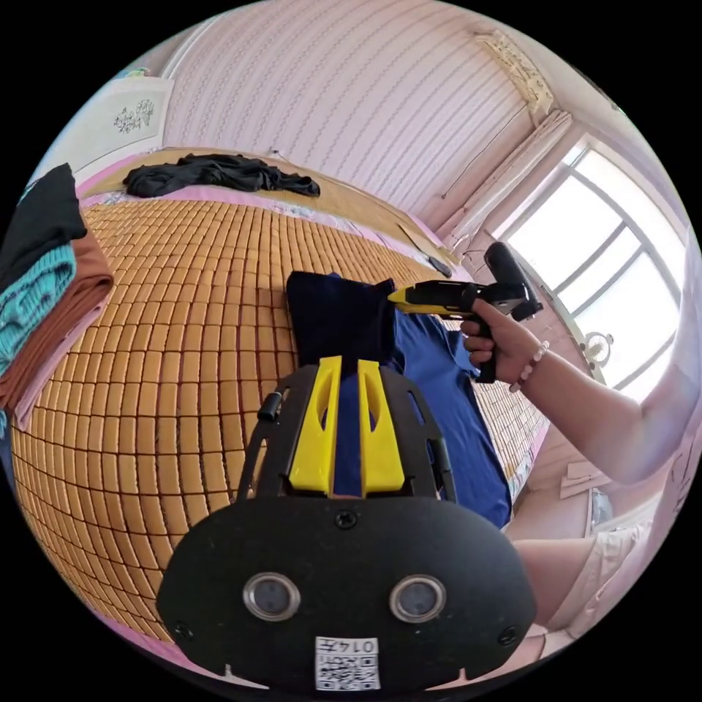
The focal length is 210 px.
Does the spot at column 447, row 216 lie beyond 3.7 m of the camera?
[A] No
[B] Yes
A

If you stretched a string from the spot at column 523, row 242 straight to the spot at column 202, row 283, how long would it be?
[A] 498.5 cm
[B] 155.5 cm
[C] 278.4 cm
C

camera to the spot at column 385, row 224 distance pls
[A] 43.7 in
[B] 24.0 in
A

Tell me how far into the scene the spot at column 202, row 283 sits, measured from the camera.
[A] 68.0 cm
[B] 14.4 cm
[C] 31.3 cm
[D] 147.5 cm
C

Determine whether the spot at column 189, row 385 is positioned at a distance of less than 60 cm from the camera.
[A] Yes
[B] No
A

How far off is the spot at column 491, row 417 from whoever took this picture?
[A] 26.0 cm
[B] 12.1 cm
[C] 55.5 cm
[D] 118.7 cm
C

